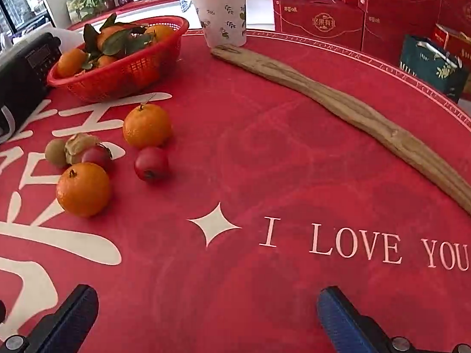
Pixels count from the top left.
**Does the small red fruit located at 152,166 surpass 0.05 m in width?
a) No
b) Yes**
a)

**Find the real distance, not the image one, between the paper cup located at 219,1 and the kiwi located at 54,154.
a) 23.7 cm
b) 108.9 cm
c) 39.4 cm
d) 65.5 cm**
a)

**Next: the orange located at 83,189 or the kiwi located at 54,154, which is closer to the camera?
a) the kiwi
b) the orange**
b)

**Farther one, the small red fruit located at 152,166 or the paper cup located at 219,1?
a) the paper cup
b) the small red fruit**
a)

